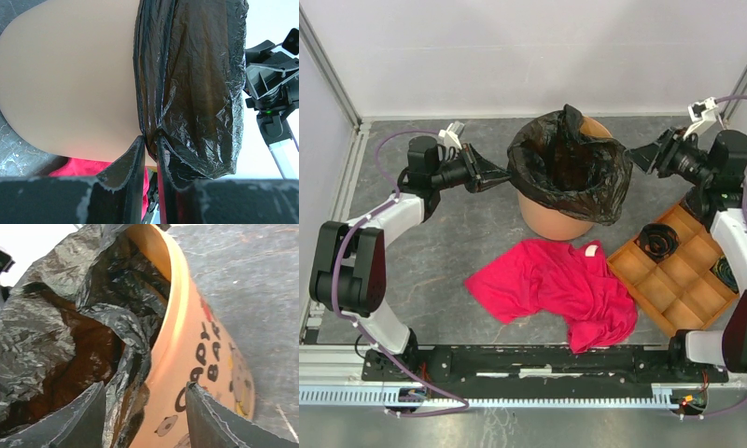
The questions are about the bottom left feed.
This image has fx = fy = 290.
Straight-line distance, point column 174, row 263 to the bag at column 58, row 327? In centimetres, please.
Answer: Roughly 16.1 cm
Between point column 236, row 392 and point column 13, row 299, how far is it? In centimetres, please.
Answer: Roughly 25.9 cm
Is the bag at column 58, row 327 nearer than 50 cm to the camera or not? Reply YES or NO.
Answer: YES
